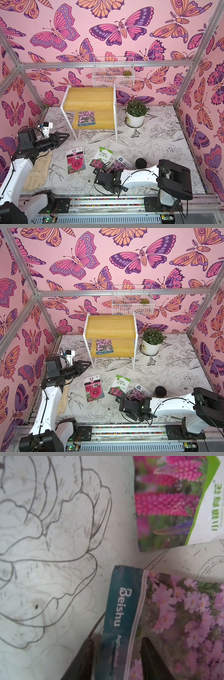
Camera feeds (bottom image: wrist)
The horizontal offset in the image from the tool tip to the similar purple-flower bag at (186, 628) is 2 inches to the right.
